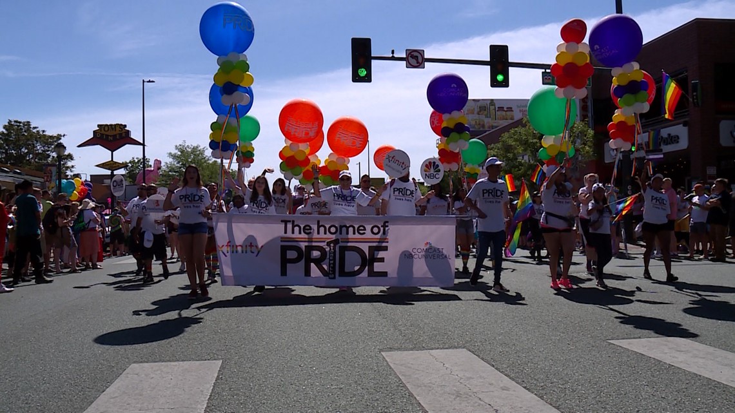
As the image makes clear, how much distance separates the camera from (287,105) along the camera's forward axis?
585 inches

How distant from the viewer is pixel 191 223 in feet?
29.9

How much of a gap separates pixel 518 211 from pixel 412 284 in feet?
20.3

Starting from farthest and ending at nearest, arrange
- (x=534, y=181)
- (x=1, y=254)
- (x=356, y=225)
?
(x=534, y=181), (x=1, y=254), (x=356, y=225)

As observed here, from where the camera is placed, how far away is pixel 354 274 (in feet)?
31.1

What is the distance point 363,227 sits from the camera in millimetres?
9578

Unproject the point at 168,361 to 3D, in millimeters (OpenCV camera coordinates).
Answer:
(-1633, 1275, 5441)

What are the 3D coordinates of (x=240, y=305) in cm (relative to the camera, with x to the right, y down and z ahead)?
(-164, 128, 856)

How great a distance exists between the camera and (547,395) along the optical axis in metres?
4.32

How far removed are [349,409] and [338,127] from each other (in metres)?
12.0

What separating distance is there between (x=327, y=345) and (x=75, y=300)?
5.47 metres

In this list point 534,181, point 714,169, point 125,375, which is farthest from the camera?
point 714,169

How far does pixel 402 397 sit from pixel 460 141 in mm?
10798

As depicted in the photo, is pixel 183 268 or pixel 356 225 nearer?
pixel 356 225

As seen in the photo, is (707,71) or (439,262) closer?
(439,262)

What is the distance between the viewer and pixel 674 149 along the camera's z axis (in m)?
30.3

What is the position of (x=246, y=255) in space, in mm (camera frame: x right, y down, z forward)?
(-1709, 693, 9375)

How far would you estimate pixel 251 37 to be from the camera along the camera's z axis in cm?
1065

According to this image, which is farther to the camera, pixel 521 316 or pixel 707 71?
pixel 707 71

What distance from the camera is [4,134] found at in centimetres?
5659

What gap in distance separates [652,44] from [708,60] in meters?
3.97

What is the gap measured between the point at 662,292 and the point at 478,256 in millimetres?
2610

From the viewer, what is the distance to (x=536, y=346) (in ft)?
19.0
